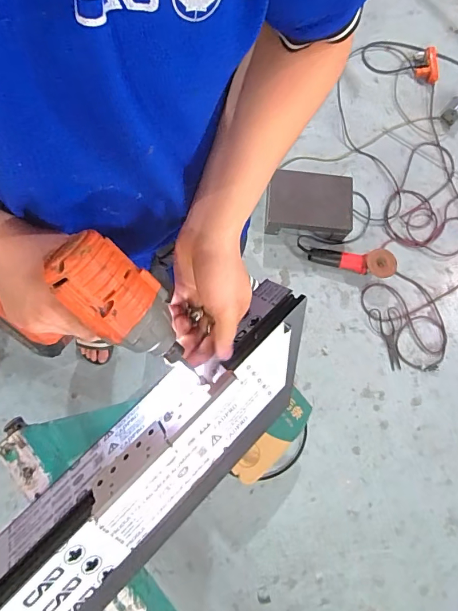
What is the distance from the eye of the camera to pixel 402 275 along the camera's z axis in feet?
4.650

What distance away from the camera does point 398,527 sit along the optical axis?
50.98 inches

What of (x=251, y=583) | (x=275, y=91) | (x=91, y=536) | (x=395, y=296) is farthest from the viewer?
(x=395, y=296)

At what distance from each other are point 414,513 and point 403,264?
77.2cm

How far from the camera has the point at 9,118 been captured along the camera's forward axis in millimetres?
245

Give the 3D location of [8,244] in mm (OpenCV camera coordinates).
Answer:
(-192, -56, 348)

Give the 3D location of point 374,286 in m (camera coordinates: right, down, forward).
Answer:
(0.511, -0.078, 1.409)

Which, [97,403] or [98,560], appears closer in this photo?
[98,560]

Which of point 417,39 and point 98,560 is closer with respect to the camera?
point 98,560

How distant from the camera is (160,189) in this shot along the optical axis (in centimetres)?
34.7

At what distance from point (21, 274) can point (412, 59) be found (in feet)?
6.208

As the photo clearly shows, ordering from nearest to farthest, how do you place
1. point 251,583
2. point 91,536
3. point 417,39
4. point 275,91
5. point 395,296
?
point 275,91
point 91,536
point 251,583
point 395,296
point 417,39

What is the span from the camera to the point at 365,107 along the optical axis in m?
1.537

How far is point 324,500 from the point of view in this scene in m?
1.301

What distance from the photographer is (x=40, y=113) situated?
247 millimetres

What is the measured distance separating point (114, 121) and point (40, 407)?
122.2 centimetres

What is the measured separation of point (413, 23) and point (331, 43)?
1877 mm

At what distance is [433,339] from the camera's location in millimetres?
1383

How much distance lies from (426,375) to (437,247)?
18.16 inches

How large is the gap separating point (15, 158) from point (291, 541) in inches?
51.67

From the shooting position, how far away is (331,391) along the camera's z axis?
53.53 inches

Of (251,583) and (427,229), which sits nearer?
(251,583)

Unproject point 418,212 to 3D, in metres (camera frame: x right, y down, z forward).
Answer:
(0.717, -0.362, 1.472)
